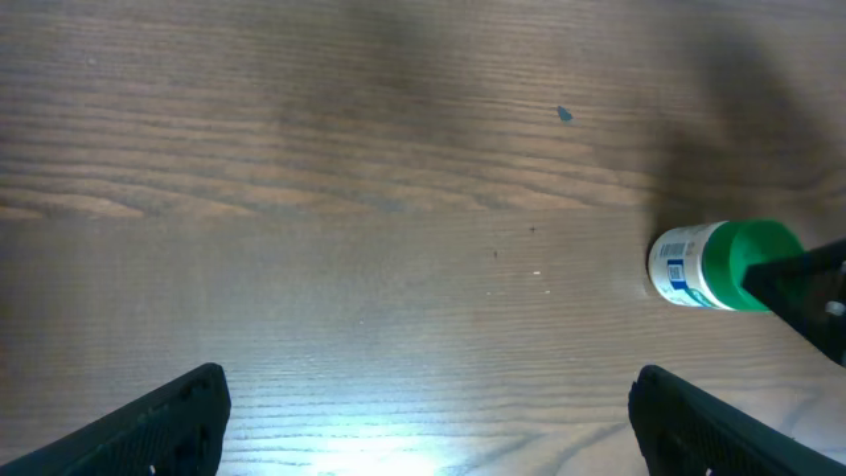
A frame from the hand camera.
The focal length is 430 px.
**How far do the fingertips need to slide left or right to match up with the green lid?**
Right by 226 millimetres

**Looking down the gripper's axis, how far ahead of the tips is the green lid?**
192 millimetres

**How far should I advance the hand so its fingertips are level with the barcode label near x=670, y=249?**
235 millimetres

**teleop check: sideways distance from claw to the barcode label near x=670, y=249?**
Right by 197 millimetres

